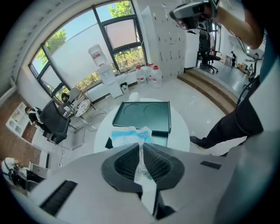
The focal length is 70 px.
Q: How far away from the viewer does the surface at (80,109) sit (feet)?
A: I'd estimate 3.5 feet.
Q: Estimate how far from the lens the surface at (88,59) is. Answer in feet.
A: That's 4.7 feet.
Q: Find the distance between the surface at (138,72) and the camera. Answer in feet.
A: The surface at (138,72) sits about 6.0 feet away.
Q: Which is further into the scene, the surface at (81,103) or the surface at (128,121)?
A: The surface at (81,103) is the farther one.
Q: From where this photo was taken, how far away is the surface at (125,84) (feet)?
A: Roughly 6.4 feet from the viewpoint.
